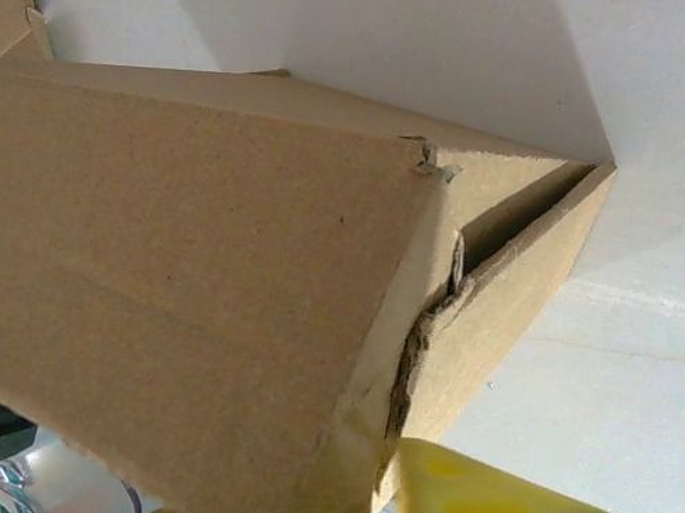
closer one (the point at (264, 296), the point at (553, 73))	The point at (264, 296)
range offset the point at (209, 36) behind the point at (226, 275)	21 centimetres
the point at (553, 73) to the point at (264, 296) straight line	16 centimetres
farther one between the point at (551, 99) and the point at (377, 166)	The point at (551, 99)
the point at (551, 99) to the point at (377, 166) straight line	15 centimetres
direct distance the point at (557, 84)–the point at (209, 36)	18 centimetres
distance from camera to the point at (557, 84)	19 centimetres
